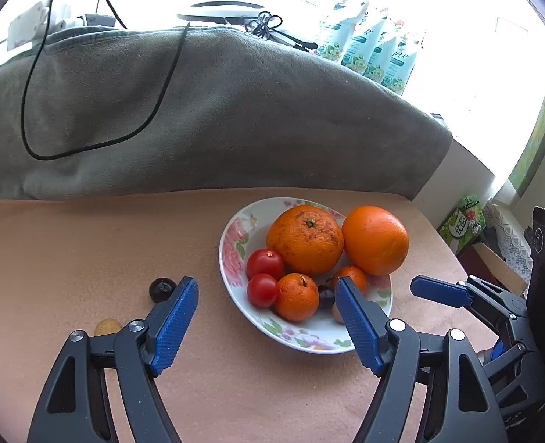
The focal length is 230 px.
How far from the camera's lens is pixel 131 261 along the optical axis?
17.9 cm

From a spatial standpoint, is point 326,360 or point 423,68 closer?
point 326,360

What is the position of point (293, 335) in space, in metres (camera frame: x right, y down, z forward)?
(0.016, 0.085, 0.152)

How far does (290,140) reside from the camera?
0.795ft

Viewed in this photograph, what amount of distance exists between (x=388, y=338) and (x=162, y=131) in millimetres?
224

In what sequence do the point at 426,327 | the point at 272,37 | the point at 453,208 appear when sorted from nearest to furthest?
1. the point at 426,327
2. the point at 272,37
3. the point at 453,208

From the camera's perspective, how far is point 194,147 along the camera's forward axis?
0.20 m

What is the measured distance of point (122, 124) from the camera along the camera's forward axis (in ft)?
0.55

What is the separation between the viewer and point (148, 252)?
192 mm

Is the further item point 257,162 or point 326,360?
point 257,162

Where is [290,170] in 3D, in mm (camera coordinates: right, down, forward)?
(23, -65, 284)

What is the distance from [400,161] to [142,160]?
0.38 metres

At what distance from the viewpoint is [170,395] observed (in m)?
0.11

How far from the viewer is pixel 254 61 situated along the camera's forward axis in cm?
16.8

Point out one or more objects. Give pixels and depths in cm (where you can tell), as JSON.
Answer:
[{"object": "tan fruit", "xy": [107, 327], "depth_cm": 11.6}, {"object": "floral plate", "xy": [234, 262], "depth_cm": 18.9}, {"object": "grey blanket", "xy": [197, 115], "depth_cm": 18.2}, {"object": "black cable", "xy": [23, 126]}]

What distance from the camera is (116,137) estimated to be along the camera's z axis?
0.17 meters

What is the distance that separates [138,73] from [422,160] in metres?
0.45

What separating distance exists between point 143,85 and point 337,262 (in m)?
0.24
